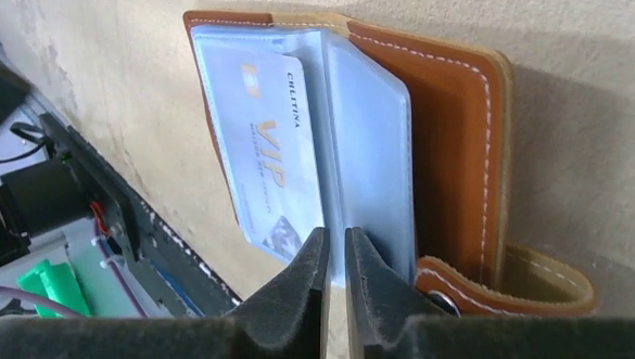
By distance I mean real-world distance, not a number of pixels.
[INFO] measured distance pixel (x=327, y=91) to pixel (x=379, y=105): 2.6 cm
[INFO] measured distance pixel (x=203, y=49) to pixel (x=189, y=169): 11.2 cm
[INFO] measured distance pixel (x=583, y=5) to pixel (x=203, y=264): 28.1 cm
[INFO] farther item, pixel (x=189, y=169) vs pixel (x=268, y=290): Pixel (x=189, y=169)
